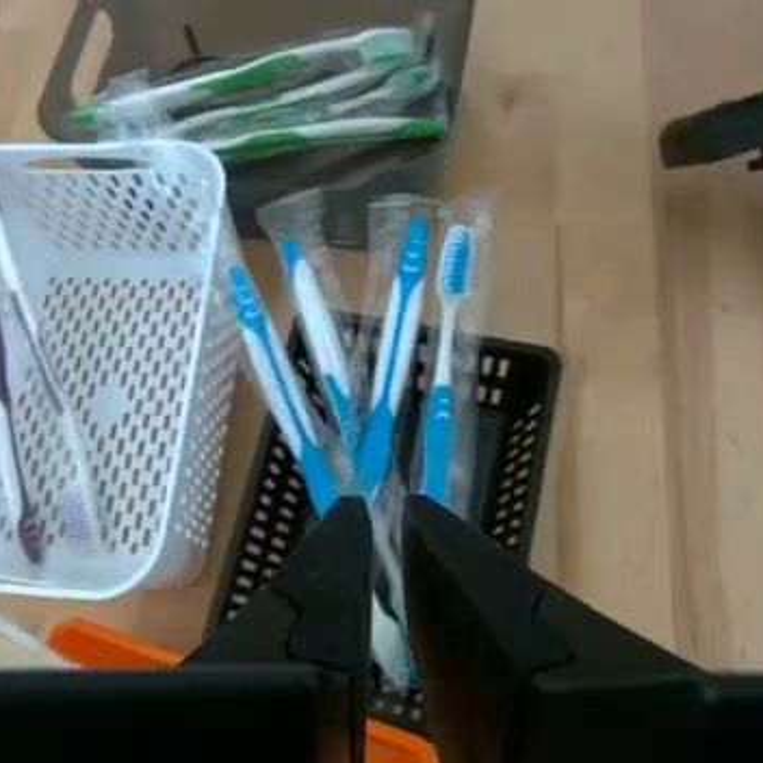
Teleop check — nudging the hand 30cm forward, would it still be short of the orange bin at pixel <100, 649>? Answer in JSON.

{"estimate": false}

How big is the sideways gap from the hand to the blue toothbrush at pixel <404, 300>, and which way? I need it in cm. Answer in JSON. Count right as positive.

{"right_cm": 2.7}

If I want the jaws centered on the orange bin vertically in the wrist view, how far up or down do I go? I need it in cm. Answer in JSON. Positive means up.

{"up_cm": -12.7}

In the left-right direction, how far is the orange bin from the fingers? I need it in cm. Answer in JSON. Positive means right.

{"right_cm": -9.1}

